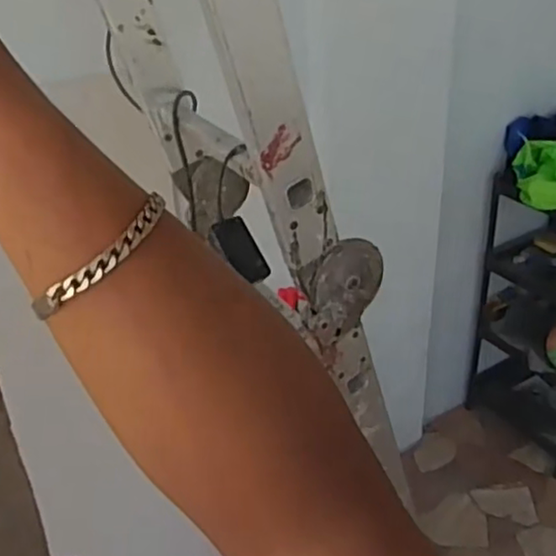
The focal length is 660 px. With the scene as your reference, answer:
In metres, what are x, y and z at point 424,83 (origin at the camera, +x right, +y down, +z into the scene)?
(0.339, -0.450, 1.494)

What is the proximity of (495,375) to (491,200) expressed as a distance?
0.562m

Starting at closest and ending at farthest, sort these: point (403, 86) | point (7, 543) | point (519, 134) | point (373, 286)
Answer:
point (7, 543) → point (373, 286) → point (403, 86) → point (519, 134)

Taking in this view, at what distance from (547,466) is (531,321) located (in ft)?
1.332

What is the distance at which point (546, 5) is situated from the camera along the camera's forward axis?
1701 mm

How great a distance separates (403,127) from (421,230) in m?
0.274

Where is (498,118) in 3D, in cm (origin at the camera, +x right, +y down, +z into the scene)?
(62.6, -45.2, 183.2)

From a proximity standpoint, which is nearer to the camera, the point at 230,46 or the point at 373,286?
the point at 230,46

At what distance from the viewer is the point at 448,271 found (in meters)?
2.012

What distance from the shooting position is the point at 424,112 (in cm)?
152.8

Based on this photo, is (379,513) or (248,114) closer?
(379,513)

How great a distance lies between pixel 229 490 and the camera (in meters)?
0.254

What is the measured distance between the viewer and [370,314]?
168.9 cm

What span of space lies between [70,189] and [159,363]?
0.232 feet

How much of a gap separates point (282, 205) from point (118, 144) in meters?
0.643

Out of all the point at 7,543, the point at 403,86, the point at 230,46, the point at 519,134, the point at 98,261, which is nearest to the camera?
the point at 98,261

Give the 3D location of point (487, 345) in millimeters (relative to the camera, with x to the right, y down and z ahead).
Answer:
(653, 208, 2052)

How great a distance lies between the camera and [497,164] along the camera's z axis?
73.05 inches

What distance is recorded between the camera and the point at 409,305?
170.2 cm

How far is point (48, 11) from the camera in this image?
3.410 ft

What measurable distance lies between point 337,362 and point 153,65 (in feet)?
1.483

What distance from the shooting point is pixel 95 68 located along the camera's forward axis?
112.2 cm

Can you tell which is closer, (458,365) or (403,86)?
(403,86)
